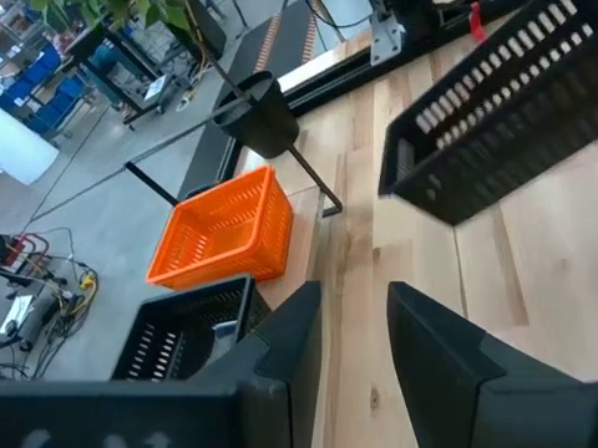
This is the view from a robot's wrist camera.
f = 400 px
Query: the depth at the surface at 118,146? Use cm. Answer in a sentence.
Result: Looking through the camera, the surface at 118,146 is about 441.3 cm away.
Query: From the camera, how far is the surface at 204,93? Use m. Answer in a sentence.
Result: Relative to the camera, the surface at 204,93 sits at a depth of 3.752 m.
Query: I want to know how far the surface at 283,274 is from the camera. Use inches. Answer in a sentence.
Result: The z-distance from the camera to the surface at 283,274 is 16.3 in.
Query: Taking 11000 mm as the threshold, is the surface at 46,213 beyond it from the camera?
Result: no
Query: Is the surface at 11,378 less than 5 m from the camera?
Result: yes
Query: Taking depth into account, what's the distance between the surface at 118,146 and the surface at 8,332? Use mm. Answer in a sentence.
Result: The direct distance between the surface at 118,146 and the surface at 8,332 works out to 2174 mm.
